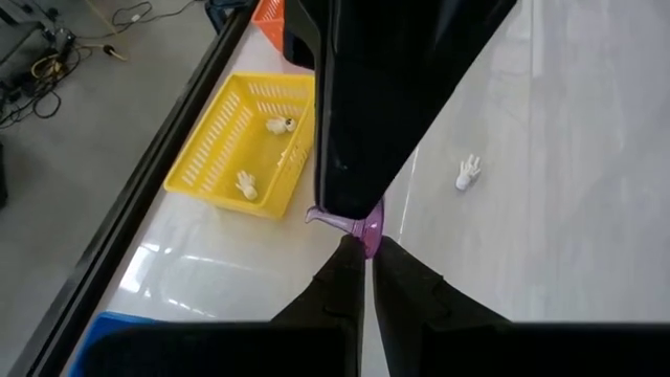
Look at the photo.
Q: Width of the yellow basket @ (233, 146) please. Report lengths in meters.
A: 0.116 m
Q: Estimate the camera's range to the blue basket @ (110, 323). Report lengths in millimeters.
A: 262 mm
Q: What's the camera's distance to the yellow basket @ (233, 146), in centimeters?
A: 38.2 cm
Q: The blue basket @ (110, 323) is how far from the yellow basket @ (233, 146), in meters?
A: 0.204 m
